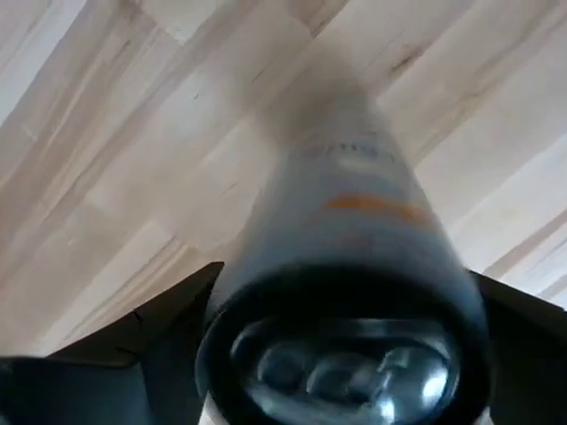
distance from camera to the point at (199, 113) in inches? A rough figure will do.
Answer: Around 8 inches.
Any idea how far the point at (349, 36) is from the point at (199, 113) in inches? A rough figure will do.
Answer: About 3 inches apart.
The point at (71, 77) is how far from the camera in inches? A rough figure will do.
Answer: The camera is 8 inches from the point at (71, 77).
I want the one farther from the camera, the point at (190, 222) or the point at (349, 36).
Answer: My answer is the point at (190, 222).
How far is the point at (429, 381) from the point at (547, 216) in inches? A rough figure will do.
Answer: About 8 inches, straight-line.
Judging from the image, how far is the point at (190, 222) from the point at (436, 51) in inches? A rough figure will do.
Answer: 7 inches
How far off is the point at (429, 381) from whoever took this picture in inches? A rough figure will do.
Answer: It's about 3 inches away.
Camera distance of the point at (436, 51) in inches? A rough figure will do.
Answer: The depth is 7 inches.
